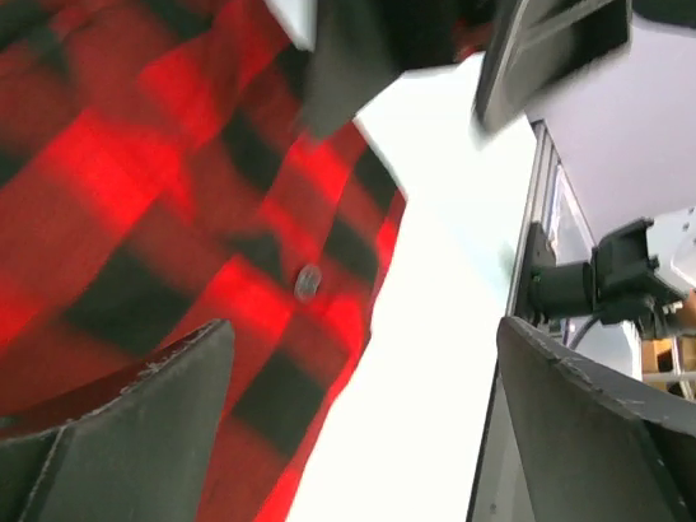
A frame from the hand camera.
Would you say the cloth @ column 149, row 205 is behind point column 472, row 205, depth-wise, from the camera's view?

No.

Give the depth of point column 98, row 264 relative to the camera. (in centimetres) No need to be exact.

Approximately 18 centimetres.

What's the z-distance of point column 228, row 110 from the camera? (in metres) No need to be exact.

Approximately 0.25 metres.

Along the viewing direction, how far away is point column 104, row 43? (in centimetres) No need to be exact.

Approximately 20 centimetres.

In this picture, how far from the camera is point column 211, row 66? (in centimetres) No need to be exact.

Approximately 24 centimetres.

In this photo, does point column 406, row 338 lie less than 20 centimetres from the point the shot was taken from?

No.

